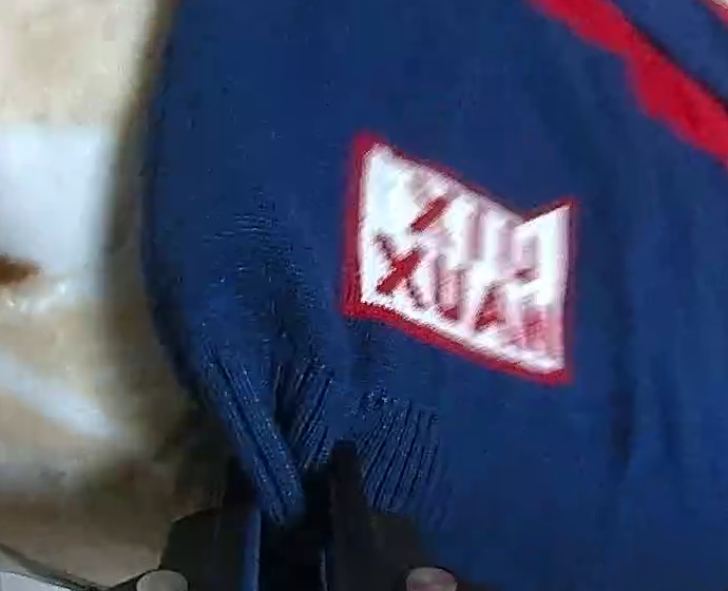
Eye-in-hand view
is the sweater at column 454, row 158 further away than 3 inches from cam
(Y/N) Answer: Y
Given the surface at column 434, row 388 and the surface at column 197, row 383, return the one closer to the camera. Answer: surface at column 197, row 383
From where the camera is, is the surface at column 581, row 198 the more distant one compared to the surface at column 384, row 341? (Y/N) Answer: Y
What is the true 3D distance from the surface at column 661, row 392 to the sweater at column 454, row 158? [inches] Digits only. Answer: 3.8
